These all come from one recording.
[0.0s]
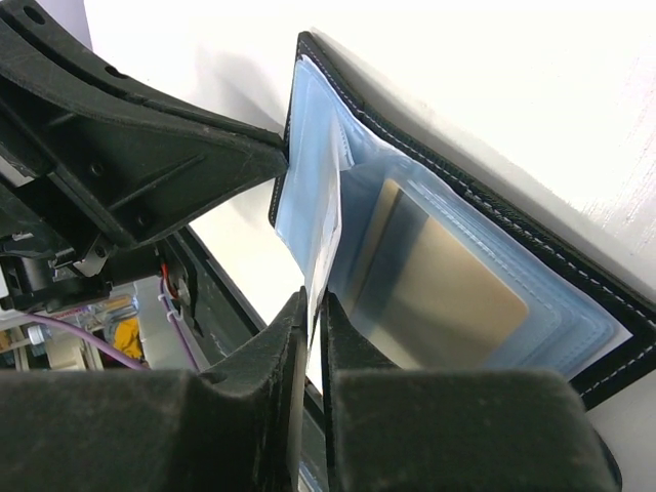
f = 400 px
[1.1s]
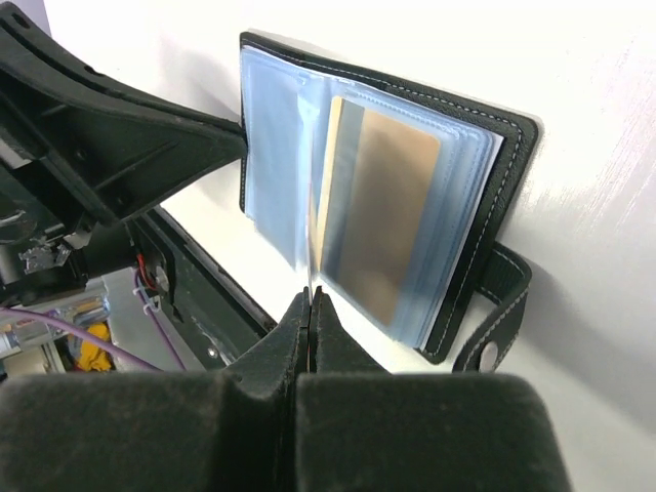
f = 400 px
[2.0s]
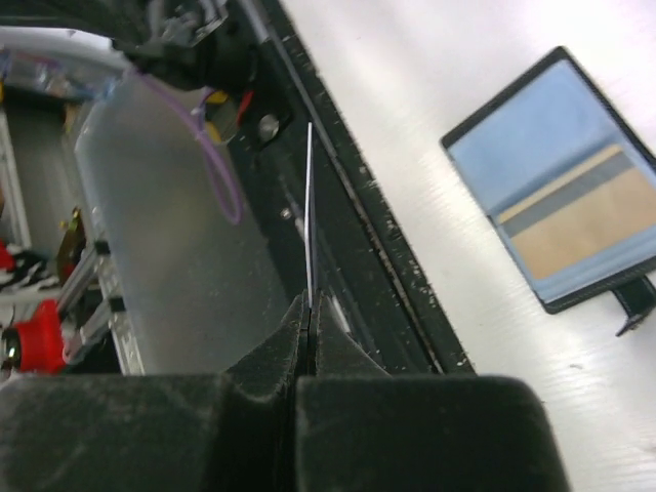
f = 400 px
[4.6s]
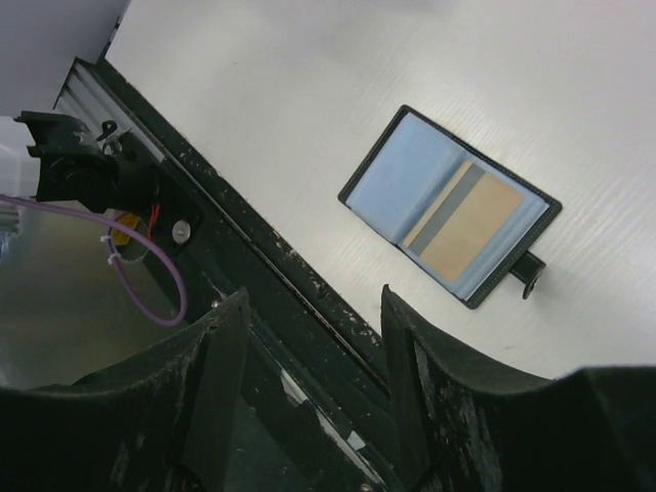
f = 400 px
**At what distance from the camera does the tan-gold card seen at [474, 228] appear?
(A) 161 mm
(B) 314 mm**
(B) 314 mm

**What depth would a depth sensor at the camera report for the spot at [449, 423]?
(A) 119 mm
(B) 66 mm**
(B) 66 mm

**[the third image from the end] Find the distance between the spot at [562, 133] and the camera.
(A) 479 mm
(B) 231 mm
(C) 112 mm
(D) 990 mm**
(C) 112 mm

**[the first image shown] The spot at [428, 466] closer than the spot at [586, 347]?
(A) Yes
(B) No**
(A) Yes

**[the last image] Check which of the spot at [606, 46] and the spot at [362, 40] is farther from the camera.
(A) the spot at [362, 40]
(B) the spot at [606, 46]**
(A) the spot at [362, 40]

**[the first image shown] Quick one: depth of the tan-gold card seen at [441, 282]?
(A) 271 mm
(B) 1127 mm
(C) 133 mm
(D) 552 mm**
(C) 133 mm

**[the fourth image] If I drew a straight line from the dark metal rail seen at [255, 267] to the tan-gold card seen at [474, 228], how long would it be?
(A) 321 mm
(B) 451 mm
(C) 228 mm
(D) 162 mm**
(C) 228 mm

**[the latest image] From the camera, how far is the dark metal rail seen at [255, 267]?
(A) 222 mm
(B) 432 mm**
(B) 432 mm

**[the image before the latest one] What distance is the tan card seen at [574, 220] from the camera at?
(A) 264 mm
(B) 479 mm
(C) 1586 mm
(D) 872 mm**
(A) 264 mm

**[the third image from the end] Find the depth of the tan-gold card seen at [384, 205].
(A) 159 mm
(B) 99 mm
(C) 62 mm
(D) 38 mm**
(A) 159 mm

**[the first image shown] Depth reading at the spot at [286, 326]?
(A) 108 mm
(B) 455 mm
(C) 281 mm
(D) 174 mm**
(A) 108 mm

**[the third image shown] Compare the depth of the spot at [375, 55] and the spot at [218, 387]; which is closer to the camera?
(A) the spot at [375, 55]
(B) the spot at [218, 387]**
(B) the spot at [218, 387]

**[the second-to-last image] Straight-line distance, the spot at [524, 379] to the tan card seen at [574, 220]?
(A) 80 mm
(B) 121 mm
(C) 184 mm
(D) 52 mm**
(B) 121 mm

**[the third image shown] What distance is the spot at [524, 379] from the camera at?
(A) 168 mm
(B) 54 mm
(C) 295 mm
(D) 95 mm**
(C) 295 mm

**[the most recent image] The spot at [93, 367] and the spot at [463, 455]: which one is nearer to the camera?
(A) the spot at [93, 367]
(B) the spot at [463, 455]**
(B) the spot at [463, 455]

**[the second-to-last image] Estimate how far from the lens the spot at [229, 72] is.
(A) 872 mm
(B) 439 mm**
(B) 439 mm

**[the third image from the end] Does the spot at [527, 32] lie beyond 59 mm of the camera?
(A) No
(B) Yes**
(B) Yes

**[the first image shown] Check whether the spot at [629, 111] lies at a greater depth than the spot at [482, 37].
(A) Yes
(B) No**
(B) No

